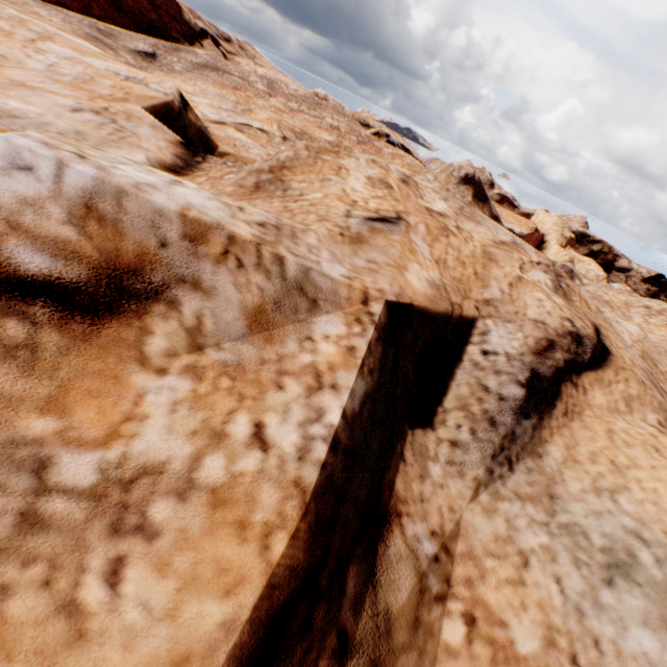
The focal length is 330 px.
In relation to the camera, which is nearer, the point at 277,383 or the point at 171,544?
the point at 171,544

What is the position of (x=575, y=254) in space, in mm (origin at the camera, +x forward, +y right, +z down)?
(43469, 31583, -10256)

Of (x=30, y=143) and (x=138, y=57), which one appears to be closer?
(x=30, y=143)

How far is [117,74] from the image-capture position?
28.5 feet

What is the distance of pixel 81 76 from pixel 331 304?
897cm

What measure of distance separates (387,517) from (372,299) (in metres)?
2.37

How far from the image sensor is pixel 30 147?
3.01 metres

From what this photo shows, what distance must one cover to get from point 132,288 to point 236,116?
16411 millimetres

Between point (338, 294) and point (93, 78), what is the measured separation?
351 inches

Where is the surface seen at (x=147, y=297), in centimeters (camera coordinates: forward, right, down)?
(307, -171, -33)

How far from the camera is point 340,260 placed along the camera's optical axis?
4297 millimetres

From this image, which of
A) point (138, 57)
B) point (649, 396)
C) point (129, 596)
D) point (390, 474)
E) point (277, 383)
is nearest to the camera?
point (129, 596)

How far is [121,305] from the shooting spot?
9.66 ft

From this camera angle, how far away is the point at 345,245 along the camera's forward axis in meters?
4.64

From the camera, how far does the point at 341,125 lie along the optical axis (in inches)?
893

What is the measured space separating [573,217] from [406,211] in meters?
65.2

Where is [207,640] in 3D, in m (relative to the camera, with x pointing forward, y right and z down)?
(1.76, -0.66, 1.62)

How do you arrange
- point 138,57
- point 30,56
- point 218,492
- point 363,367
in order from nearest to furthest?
point 218,492
point 363,367
point 30,56
point 138,57

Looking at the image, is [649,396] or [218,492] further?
[649,396]

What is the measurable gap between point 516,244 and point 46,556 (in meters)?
8.64

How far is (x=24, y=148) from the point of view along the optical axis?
2984mm

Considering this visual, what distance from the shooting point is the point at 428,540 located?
11.5ft

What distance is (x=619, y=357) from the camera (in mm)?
5930
